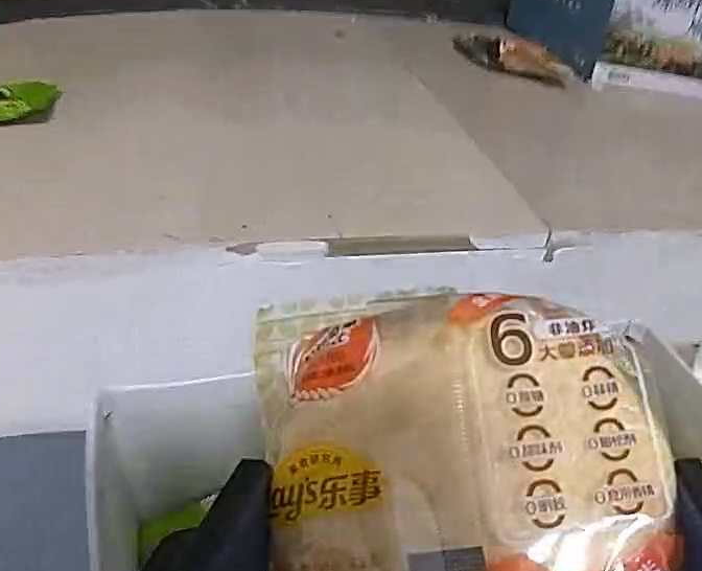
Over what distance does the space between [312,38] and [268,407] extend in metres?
0.627

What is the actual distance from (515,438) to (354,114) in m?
0.434

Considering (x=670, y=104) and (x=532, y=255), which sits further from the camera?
(x=670, y=104)

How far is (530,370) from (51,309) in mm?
295

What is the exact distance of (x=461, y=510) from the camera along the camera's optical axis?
96 mm

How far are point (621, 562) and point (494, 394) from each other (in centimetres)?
3.6

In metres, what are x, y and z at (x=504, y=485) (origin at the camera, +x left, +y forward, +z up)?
(-0.024, 0.097, -0.032)

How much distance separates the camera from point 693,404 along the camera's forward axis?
11.64 inches

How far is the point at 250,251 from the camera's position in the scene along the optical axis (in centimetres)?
34.4

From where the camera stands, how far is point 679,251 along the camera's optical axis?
0.418 m

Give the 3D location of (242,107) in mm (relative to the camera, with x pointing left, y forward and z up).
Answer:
(89, 496, 140)

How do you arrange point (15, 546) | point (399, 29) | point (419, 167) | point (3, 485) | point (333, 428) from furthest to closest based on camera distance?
point (399, 29)
point (419, 167)
point (3, 485)
point (15, 546)
point (333, 428)

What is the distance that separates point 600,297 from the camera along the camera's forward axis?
42.3cm

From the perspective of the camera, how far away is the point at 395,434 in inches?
4.22

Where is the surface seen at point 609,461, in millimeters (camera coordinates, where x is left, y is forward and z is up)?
(-42, 97, -29)

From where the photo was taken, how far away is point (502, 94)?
595 millimetres

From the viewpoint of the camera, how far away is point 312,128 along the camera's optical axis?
476mm

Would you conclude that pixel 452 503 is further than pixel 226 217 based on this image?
No

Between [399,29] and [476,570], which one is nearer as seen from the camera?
[476,570]

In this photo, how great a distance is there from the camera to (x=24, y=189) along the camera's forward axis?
367 mm

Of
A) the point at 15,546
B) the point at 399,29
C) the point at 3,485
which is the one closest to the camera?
the point at 15,546

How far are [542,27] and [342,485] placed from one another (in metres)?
0.771

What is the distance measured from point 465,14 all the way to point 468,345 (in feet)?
2.766
